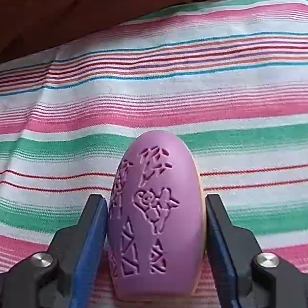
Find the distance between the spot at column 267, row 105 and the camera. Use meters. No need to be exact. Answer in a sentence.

The picture puts the spot at column 267, row 105 at a depth of 0.16 m.

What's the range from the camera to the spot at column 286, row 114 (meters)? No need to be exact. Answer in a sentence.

Relative to the camera, the spot at column 286, row 114 sits at a depth of 0.15 m.

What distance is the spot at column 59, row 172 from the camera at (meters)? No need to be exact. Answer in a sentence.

From the viewpoint of this photo, the spot at column 59, row 172 is 0.16 m away.

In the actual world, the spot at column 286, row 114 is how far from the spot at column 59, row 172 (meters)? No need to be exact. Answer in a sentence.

The direct distance between the spot at column 286, row 114 and the spot at column 59, row 172 works out to 0.13 m.

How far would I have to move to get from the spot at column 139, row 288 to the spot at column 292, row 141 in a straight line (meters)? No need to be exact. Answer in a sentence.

distance from the spot at column 139, row 288 to the spot at column 292, row 141 is roughly 0.10 m

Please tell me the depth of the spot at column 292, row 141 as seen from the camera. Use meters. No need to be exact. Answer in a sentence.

The spot at column 292, row 141 lies at roughly 0.14 m from the camera.

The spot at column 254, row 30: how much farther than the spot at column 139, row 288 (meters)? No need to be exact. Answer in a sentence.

The front-to-back separation from the spot at column 139, row 288 back to the spot at column 254, row 30 is 0.10 m.

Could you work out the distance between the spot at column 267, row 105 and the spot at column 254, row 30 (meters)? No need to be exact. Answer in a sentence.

The spot at column 267, row 105 and the spot at column 254, row 30 are 0.07 m apart.

